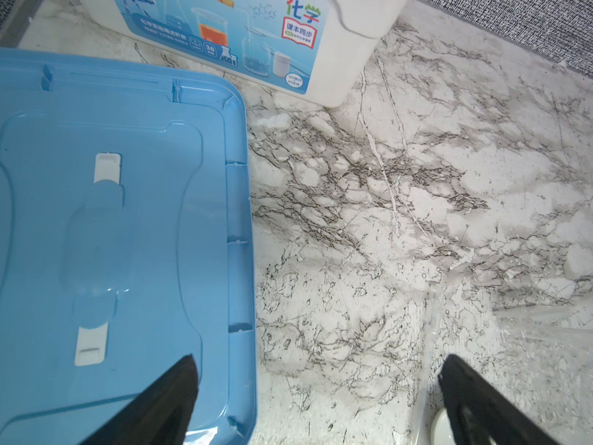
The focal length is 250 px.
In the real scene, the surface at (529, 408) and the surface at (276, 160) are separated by 0.393 metres, point to point.
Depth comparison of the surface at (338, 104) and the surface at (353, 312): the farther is the surface at (338, 104).
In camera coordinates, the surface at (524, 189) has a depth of 0.342 metres.
